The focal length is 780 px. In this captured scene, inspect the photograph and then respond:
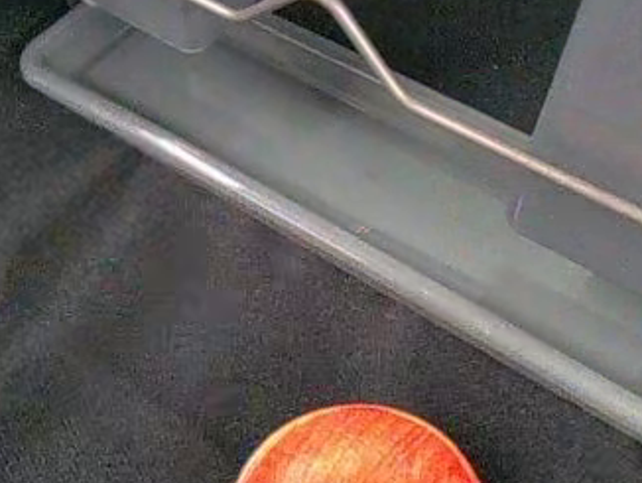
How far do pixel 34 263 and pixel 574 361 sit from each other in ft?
0.509

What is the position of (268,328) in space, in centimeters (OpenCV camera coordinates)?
(-1.5, 2.4, 22.0)

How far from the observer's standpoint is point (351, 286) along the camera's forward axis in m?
0.227

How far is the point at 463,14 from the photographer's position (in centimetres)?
29.4

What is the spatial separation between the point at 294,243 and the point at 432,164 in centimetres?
5.0

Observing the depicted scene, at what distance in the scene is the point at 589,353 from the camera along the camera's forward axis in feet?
0.678

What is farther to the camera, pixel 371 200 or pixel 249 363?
pixel 371 200

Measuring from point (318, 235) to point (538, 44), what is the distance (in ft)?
0.415

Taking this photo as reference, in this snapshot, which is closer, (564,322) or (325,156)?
(564,322)

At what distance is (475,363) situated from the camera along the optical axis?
215 millimetres

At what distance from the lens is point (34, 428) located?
8.05 inches

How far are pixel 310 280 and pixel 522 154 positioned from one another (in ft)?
0.297

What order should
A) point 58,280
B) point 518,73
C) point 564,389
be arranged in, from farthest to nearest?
point 518,73 → point 58,280 → point 564,389

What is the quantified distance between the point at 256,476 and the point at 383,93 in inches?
5.16

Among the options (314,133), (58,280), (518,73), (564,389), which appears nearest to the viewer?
(564,389)

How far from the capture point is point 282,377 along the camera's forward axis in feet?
0.697

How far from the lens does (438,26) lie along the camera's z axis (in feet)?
0.954

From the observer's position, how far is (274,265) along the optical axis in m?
0.231

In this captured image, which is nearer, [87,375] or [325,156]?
[87,375]

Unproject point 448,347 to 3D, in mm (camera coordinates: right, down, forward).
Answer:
(35, 30, 217)

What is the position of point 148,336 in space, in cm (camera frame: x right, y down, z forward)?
(-4.9, 2.7, 21.8)

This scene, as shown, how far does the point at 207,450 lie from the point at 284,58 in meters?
0.133

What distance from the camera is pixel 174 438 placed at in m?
0.204
